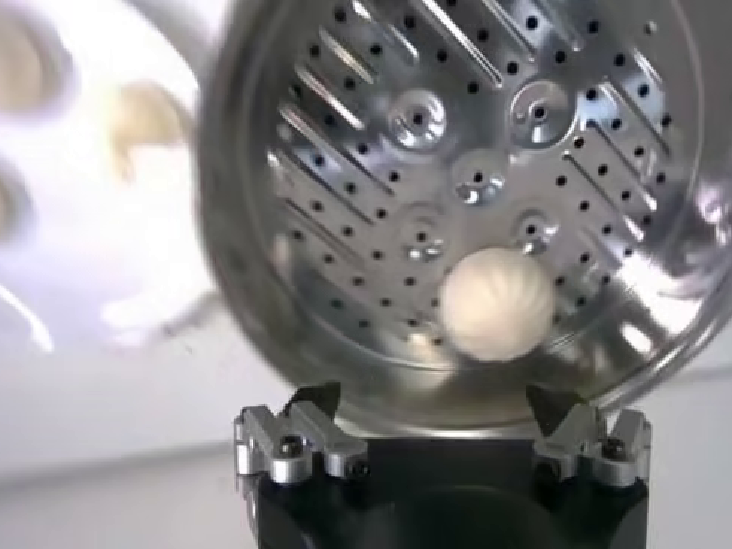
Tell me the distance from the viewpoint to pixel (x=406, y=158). roughly 29.5 centimetres
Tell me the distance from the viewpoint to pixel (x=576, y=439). roughly 15.4 centimetres
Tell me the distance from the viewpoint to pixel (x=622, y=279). roughly 31.9 centimetres
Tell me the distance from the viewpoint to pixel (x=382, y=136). roughly 28.9 centimetres
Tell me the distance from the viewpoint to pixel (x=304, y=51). roughly 27.0 centimetres
